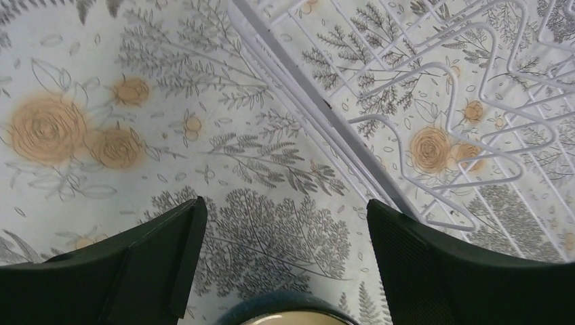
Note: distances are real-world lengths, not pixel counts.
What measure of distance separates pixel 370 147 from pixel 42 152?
0.228 metres

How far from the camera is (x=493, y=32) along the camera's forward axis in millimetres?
256

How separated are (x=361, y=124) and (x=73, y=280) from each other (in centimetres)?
20.8

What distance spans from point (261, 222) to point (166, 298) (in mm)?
115

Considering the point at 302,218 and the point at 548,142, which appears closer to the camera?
the point at 302,218

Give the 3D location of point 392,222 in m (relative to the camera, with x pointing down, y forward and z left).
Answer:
(0.022, 0.111, -0.039)

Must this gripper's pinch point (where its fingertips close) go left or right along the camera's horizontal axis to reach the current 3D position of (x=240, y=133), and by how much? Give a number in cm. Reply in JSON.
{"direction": "left", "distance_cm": 3.3}

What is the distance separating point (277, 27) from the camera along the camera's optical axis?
21.5 cm

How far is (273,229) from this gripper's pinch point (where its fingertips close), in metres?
0.074

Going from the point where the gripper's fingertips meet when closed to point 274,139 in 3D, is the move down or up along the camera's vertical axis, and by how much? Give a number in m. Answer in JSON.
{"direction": "up", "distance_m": 0.038}

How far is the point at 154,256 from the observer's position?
92 millimetres

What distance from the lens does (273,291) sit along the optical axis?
0.708 feet

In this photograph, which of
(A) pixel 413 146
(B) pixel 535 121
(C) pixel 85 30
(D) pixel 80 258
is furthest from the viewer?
(B) pixel 535 121

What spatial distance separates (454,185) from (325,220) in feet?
0.395

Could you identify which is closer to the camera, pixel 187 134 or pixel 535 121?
pixel 187 134

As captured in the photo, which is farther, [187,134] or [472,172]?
[472,172]

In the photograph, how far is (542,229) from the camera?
0.896ft

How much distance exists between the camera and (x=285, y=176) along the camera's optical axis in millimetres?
218

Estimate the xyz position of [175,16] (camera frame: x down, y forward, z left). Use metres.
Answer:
(-0.103, 0.200, 0.079)

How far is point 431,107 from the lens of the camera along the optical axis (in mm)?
245

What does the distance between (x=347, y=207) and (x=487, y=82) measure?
17.1cm

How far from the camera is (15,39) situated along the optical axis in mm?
180

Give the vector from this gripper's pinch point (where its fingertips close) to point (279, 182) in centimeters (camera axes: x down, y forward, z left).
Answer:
(-0.6, 6.8, 0.5)

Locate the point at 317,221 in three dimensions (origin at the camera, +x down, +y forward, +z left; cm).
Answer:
(4.3, 22.4, -2.2)

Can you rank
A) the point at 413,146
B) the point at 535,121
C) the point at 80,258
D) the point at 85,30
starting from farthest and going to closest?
the point at 535,121
the point at 413,146
the point at 85,30
the point at 80,258

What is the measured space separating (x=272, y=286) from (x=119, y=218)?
11.7 cm

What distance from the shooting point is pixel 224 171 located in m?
0.208
